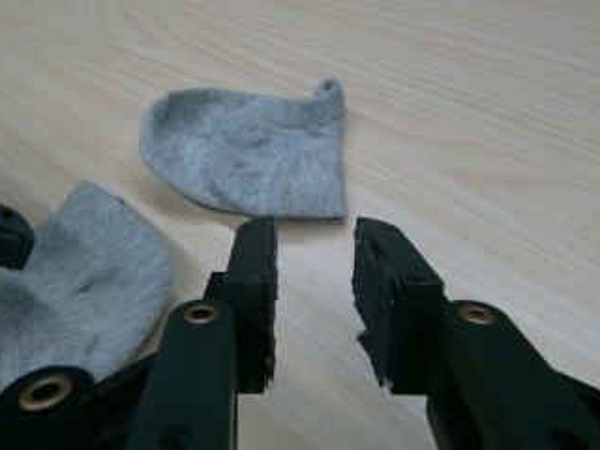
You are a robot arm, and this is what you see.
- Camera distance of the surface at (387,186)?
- 19.3 centimetres
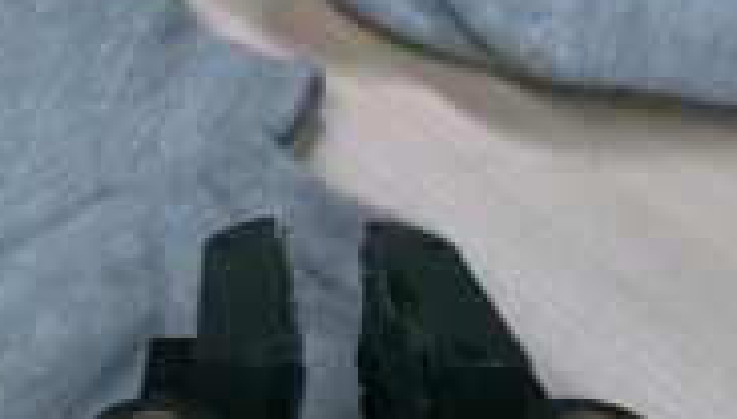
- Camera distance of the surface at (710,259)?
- 14.3 centimetres
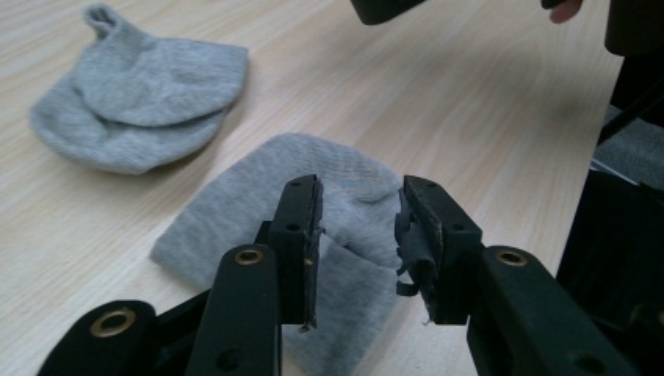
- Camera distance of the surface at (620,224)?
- 24.3 centimetres
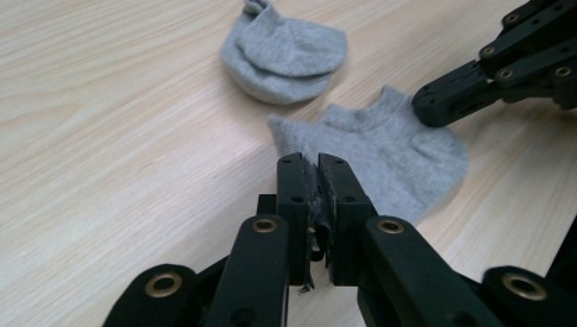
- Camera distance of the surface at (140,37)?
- 20.6 centimetres
